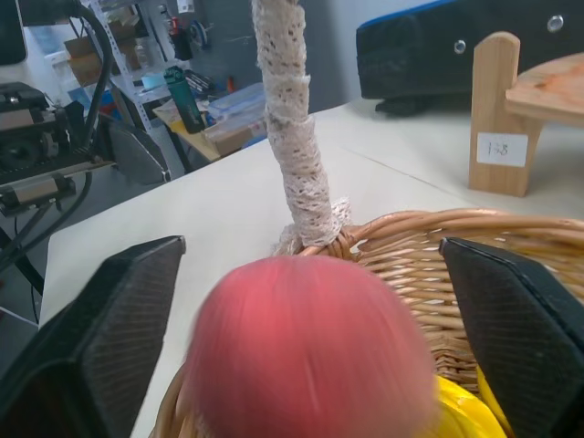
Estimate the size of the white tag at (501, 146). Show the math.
True size ≈ 3.0 cm
Edges: (501, 165), (502, 133)
Apparent size = √((502 - 501)² + (165 - 133)²) = 32 px
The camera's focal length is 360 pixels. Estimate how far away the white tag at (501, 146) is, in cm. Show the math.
Depth = focal length · true size / apparent size = 360 · 3.0 / 32 = 33.8 cm
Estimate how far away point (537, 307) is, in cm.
6.4
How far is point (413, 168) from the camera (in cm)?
42.3
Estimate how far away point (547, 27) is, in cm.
37.8
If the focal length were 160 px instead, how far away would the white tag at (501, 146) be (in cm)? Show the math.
Depth = focal length · true size / apparent size = 160 · 3.0 / 32 = 15.0 cm
